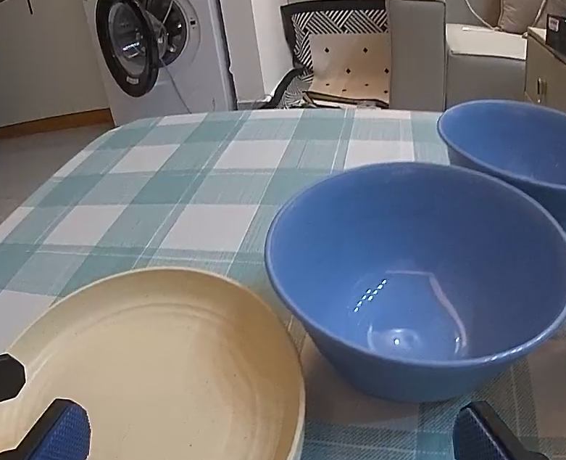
Please tell me the depth of the point at (96, 102) as seen from the camera. Approx. 81.5 in.
Please estimate how far the point at (222, 308) lies from the point at (96, 205). Approx. 10.9 in.
Is the point at (69, 340) nearer the camera than the point at (125, 434) is? No.
Give me the range from the camera to the point at (96, 205). Approx. 18.7 in.
